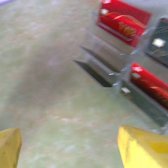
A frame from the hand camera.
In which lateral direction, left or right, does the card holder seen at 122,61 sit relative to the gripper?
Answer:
right
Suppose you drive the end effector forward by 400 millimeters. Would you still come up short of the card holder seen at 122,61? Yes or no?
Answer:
No
